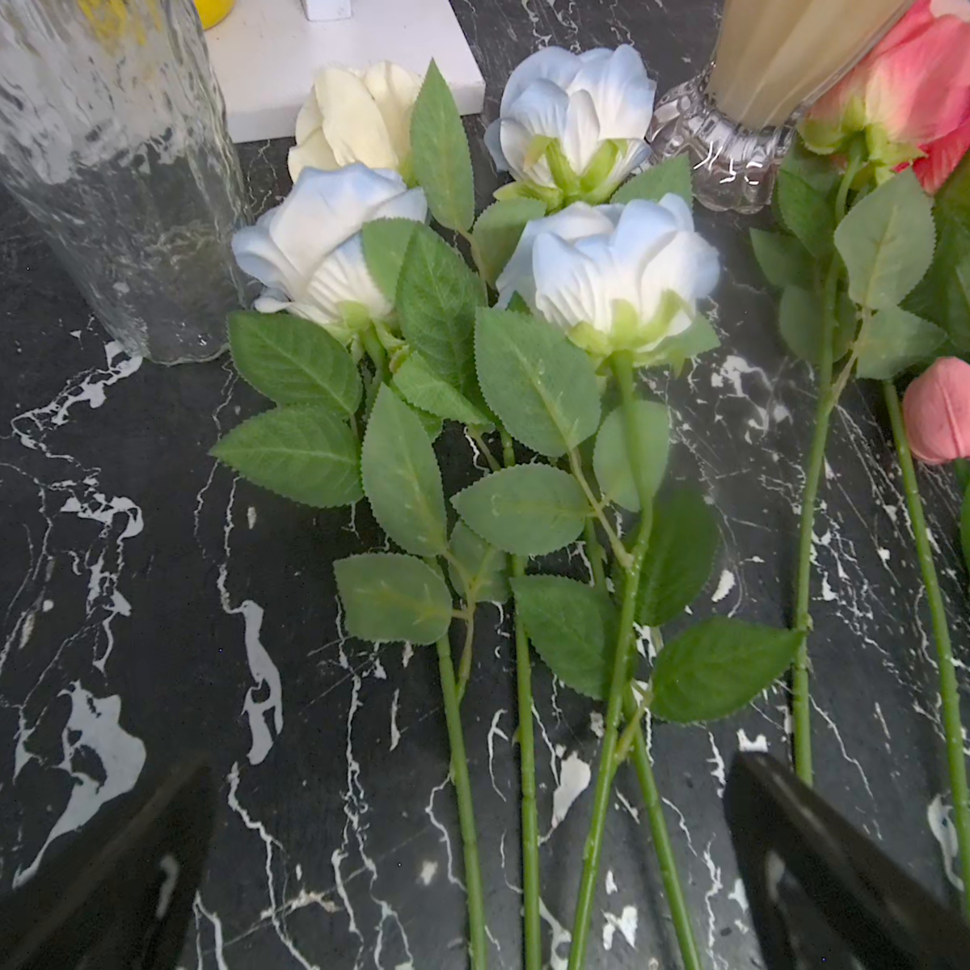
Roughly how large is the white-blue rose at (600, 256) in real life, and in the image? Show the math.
Real size ≈ 7.0 cm
Edges: (532, 220), (695, 307)
Size in the image = √((695 − 532)² + (307 − 220)²) = 185 px
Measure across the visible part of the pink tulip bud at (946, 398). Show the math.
Real size ≈ 4.3 cm
Edges: (935, 362), (965, 458)
Size in the image = √((965 − 935)² + (458 − 362)²) = 101 px
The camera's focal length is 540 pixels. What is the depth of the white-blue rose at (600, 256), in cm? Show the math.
Distance = focal length × real size / size in the image = 540 × 7.0 / 185 = 20.4 cm
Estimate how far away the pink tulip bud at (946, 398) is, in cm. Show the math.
Distance = focal length × real size / size in the image = 540 × 4.3 / 101 = 23.0 cm
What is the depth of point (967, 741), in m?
0.219
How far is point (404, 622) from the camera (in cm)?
19.8
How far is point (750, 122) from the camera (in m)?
0.293
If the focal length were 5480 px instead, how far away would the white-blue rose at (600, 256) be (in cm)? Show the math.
Distance = focal length × real size / size in the image = 5480 × 7.0 / 185 = 207.4 cm
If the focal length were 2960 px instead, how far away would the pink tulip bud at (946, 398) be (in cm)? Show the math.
Distance = focal length × real size / size in the image = 2960 × 4.3 / 101 = 126.0 cm
